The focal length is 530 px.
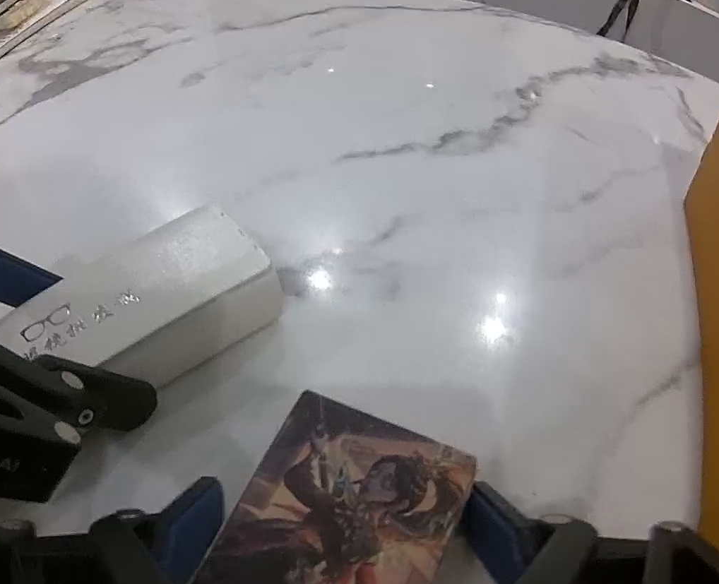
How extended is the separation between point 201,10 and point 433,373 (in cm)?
47.2

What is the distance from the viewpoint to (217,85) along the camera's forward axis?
1.212 ft

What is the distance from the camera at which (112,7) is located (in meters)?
0.527

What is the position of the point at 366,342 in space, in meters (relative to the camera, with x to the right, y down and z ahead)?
(0.003, 0.021, 0.220)

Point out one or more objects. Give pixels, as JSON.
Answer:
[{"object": "card box", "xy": [347, 513]}]

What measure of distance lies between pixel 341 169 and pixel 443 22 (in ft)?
0.859

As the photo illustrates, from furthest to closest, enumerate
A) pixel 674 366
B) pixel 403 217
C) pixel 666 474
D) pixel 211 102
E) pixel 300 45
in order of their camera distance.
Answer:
pixel 300 45
pixel 211 102
pixel 403 217
pixel 674 366
pixel 666 474

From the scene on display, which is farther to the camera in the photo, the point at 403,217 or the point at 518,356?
the point at 403,217

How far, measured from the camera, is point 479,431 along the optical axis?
0.195m

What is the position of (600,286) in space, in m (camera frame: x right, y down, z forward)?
(0.120, -0.006, 0.245)

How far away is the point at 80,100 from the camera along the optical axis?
14.59 inches

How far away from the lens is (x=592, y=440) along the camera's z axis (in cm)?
19.5

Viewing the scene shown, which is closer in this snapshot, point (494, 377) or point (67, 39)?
point (494, 377)

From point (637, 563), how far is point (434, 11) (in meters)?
0.518

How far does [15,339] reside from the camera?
0.168 metres

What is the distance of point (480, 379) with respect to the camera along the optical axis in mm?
210

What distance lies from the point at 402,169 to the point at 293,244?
0.277 ft

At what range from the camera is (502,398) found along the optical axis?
20.5 cm
